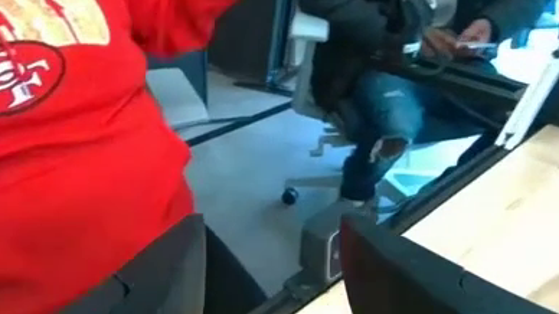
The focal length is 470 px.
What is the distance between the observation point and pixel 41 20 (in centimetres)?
41.0

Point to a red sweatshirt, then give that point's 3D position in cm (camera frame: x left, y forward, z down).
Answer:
(12, 107), at (23.5, 38.6, -4.4)

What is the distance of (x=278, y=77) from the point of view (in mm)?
2810

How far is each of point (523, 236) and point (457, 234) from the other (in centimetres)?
5.7

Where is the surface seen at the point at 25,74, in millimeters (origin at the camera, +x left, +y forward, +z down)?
(228, 394, -74)

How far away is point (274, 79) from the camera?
2.803 metres

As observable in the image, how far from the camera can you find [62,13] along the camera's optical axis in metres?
0.426

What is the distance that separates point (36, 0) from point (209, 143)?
181.8 centimetres

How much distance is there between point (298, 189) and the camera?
6.159 ft

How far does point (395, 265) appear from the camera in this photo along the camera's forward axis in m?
0.080

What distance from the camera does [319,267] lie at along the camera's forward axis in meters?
0.354

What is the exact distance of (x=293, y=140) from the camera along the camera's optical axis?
2.261 metres

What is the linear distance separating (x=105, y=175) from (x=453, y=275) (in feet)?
1.386

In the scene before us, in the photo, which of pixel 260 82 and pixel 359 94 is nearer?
pixel 359 94

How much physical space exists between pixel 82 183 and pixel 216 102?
7.300 feet

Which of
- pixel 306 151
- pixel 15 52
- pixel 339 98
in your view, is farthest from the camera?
pixel 306 151

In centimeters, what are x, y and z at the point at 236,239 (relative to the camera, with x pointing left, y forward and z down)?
(15.3, 163.4, 28.9)

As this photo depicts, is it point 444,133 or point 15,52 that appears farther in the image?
point 444,133
